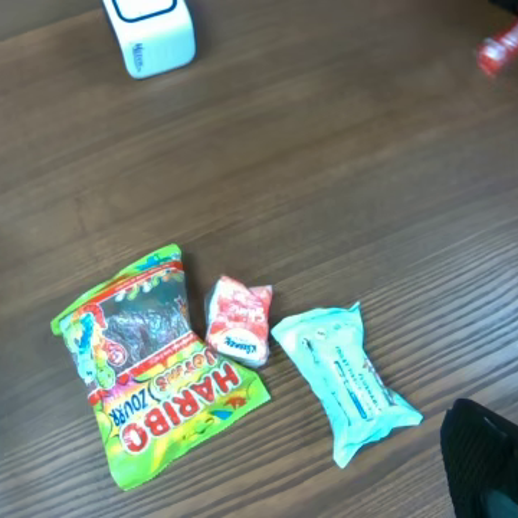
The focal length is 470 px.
Aligning the TCP with the teal packet at x=318, y=335 requires a shift to the right.
Along the tool axis, the teal packet at x=318, y=335 sits beyond the tool tip by 261 millimeters.
